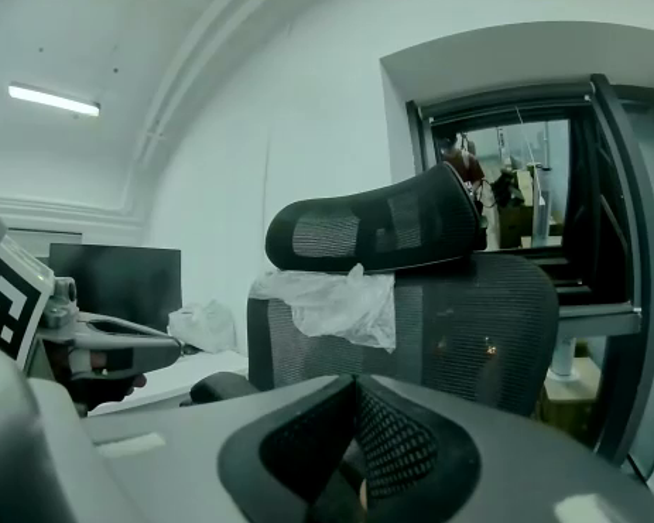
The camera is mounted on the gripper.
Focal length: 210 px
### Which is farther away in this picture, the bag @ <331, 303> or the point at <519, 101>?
point at <519, 101>

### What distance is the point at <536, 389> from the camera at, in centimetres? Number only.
13.9

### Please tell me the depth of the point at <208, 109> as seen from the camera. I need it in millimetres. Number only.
1623

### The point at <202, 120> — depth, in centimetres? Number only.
165.8

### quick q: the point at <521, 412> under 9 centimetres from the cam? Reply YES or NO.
NO.

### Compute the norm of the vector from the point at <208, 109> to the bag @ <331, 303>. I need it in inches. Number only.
87.5

